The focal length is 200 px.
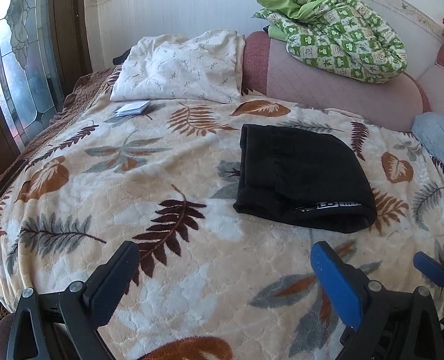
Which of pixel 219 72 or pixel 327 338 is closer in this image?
pixel 327 338

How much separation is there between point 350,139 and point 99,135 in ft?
1.940

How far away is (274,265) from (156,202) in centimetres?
16.8

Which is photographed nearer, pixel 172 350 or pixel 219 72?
pixel 172 350

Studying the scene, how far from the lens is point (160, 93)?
0.503 meters

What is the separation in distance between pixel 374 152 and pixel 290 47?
38.1cm

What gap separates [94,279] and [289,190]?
0.205m

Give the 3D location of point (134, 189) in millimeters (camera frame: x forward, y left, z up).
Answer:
(259, 120, -13)

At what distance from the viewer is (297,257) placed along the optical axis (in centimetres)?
20.8

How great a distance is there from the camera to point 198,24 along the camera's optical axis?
719mm

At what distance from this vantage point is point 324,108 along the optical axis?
56.5 centimetres

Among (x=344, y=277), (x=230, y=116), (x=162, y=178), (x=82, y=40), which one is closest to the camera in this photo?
(x=344, y=277)

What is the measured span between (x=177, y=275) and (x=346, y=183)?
230mm

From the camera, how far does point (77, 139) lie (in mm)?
394

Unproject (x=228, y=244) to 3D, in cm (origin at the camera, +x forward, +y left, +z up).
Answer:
(21.8, -0.7, -7.2)

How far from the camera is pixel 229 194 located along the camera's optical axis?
0.280 m

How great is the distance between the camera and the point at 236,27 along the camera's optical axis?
0.702 m

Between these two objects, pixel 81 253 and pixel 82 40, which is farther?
pixel 82 40

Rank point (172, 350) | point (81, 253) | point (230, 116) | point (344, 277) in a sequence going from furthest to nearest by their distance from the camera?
point (230, 116)
point (81, 253)
point (172, 350)
point (344, 277)

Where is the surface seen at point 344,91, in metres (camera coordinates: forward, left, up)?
(0.514, -0.387, 0.284)

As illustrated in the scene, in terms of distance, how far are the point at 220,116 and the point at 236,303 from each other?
396mm

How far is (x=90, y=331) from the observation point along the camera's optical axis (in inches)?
1.62

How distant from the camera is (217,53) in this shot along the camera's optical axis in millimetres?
543
